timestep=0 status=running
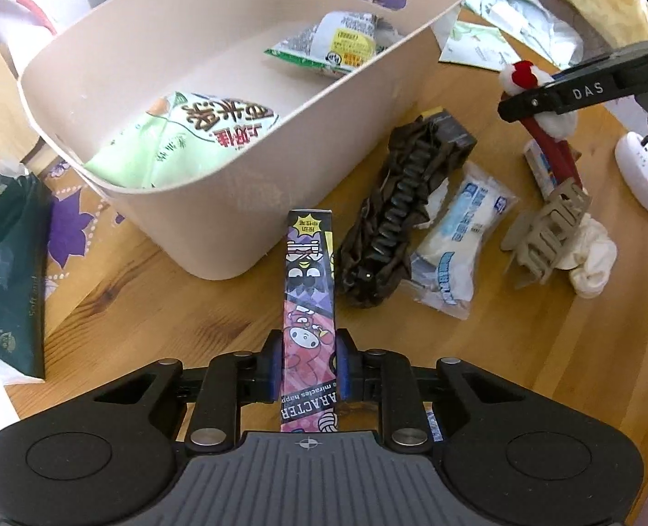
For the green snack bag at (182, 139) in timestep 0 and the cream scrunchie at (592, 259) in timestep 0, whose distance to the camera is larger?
The cream scrunchie
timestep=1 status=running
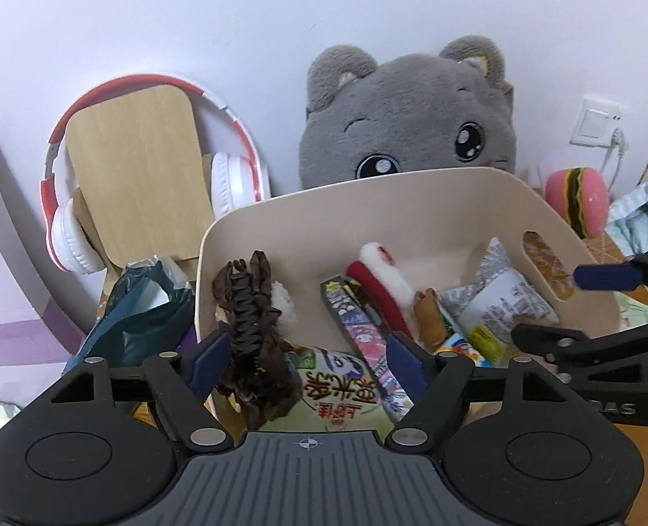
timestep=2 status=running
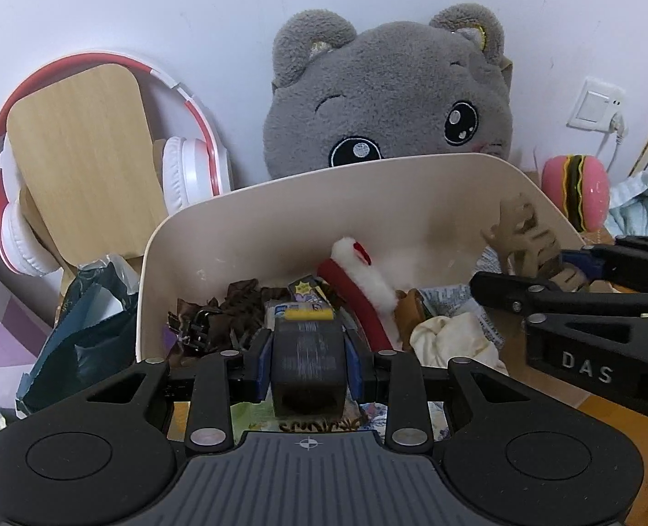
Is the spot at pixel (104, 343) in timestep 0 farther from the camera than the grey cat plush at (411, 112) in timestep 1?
No
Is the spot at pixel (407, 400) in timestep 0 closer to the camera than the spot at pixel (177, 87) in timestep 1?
Yes
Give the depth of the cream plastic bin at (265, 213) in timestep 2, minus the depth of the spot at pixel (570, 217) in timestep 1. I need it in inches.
-4.4 inches
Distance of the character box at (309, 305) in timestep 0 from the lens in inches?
5.3 inches
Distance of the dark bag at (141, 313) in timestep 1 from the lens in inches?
10.5 inches
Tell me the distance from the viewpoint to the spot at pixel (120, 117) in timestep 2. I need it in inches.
9.8 inches
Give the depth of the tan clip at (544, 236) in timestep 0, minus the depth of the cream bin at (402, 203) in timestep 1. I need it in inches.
-4.8 inches
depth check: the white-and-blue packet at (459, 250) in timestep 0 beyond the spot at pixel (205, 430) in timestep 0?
Yes
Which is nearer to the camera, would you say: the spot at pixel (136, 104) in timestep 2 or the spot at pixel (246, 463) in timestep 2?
The spot at pixel (246, 463) in timestep 2
